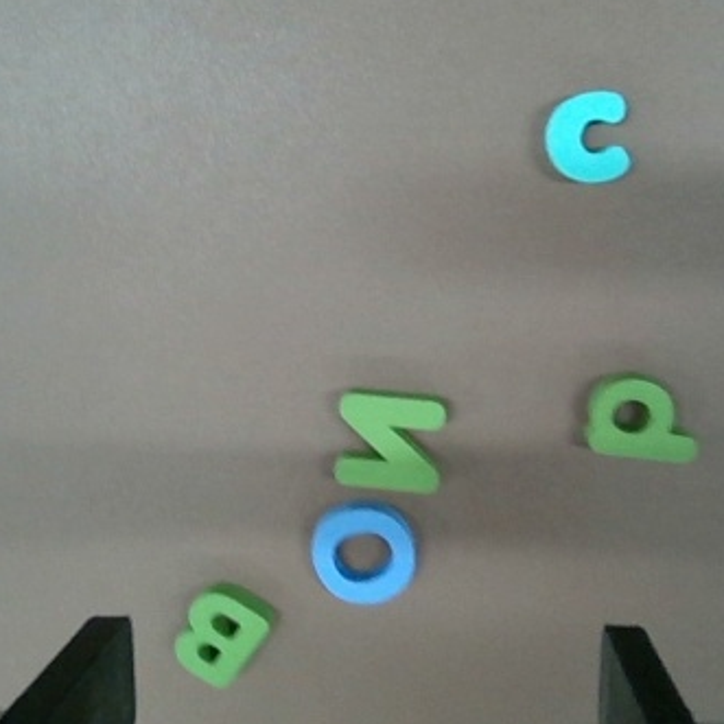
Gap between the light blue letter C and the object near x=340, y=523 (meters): 0.112m
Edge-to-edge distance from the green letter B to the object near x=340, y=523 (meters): 0.022m
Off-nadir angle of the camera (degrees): 15°
